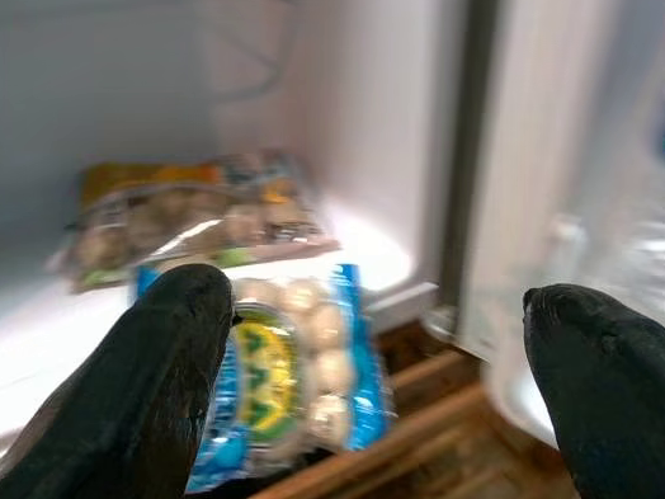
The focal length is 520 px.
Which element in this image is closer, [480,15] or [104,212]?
[480,15]

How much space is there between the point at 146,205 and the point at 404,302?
182mm

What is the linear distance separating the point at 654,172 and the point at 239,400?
0.639 feet

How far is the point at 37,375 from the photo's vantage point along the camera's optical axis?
0.265 meters

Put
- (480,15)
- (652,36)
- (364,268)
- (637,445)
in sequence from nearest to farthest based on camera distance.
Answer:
(637,445), (652,36), (480,15), (364,268)

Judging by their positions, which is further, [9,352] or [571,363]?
[9,352]

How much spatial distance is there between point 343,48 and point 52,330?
241mm

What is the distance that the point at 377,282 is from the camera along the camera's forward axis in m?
0.319

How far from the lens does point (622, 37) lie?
5.11 inches

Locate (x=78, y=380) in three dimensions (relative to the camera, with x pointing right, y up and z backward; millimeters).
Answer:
(-31, -16, -63)

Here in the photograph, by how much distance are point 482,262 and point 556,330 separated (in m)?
0.183

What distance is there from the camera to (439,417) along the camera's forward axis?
0.290 meters

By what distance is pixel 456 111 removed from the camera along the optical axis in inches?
10.32

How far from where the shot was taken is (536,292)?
9.8cm

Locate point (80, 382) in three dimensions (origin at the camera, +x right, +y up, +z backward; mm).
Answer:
(-31, -16, -63)

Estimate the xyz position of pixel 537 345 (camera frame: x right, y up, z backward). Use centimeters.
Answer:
(3.9, -1.8, -9.6)

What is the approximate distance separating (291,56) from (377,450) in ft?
0.936

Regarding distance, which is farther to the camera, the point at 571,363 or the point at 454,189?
the point at 454,189

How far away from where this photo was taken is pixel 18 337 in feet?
0.938

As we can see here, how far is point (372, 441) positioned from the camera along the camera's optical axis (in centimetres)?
26.6

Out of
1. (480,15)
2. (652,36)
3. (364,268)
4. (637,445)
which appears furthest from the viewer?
(364,268)

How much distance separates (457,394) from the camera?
11.80 inches

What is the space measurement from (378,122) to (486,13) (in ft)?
0.330
